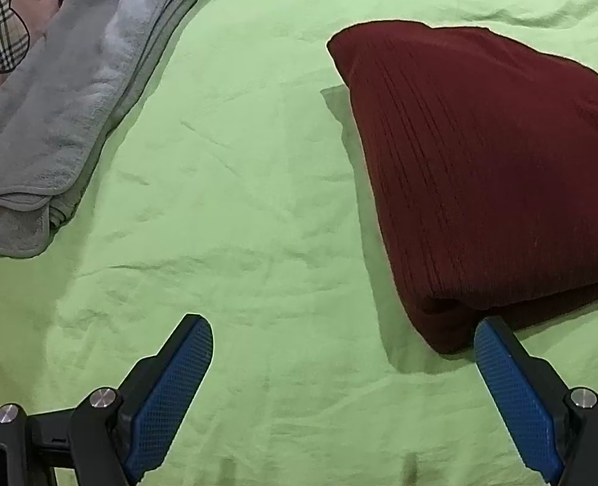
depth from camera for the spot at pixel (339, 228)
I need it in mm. 273 mm
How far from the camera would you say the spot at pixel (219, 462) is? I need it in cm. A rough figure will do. 21 cm
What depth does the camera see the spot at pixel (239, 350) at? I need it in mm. 242 mm
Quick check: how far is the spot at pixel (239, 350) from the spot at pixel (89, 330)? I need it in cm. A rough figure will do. 14 cm
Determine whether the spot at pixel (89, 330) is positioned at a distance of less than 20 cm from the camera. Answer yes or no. no
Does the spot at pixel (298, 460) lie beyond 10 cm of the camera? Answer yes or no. yes
